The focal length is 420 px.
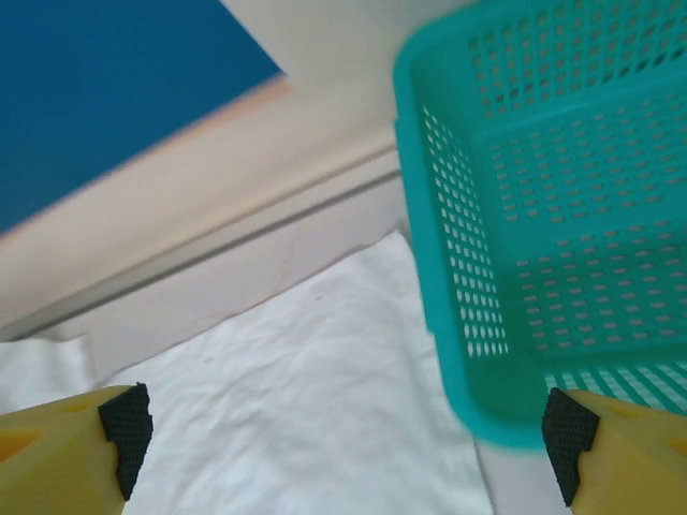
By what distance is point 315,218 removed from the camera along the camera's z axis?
40.5 centimetres

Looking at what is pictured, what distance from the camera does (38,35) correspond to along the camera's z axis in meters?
0.23

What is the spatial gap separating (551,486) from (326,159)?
12.26 inches

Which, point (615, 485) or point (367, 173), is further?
point (367, 173)

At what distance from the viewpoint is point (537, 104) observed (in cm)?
32.0

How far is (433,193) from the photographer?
25.2 centimetres

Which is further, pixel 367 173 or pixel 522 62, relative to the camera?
pixel 367 173

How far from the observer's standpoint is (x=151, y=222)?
0.43 metres

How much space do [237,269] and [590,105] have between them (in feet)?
1.11

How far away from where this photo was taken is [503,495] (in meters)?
0.29

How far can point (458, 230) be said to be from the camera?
0.891ft

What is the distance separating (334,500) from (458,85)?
331 millimetres

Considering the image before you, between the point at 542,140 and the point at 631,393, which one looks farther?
the point at 542,140

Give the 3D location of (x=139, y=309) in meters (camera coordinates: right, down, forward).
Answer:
(-0.228, 0.059, 0.474)

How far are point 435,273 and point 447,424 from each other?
0.14 metres

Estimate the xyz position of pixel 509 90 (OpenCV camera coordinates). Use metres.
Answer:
(0.122, -0.122, 0.306)

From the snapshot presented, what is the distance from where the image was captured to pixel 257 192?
0.42 m
